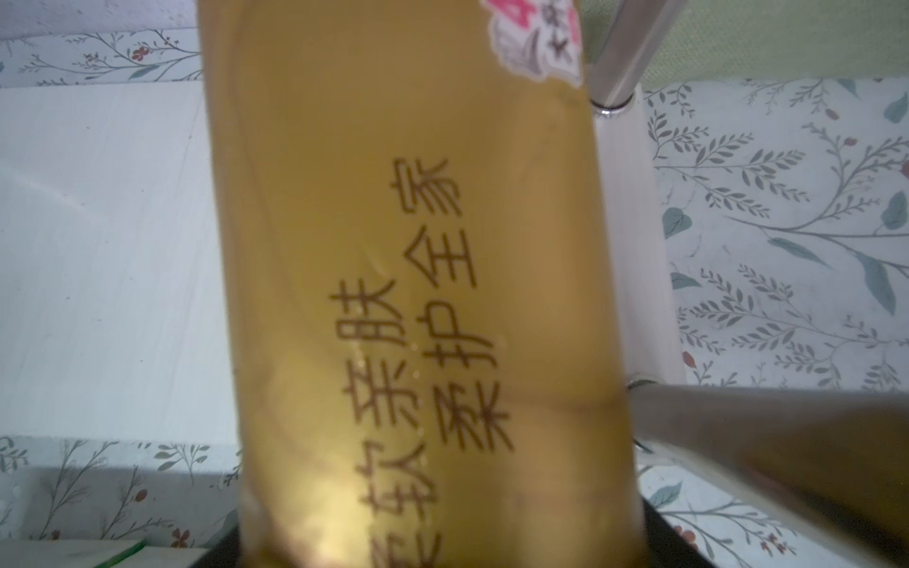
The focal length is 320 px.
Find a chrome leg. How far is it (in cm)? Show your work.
Pixel: (624, 49)
Endpoints: (607, 34), (651, 59)
Size in the image = √((651 - 607)² + (59 - 34)²) = 51 px
Physical size ≈ 2.4 cm
Depth = focal length · physical size / size in the image = 320 · 2.4 / 51 = 15.1 cm
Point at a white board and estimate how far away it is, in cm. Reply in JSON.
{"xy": [98, 246], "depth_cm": 18.0}
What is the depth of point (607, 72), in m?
0.16
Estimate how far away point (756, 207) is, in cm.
22.7
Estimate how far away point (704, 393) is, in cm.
10.2
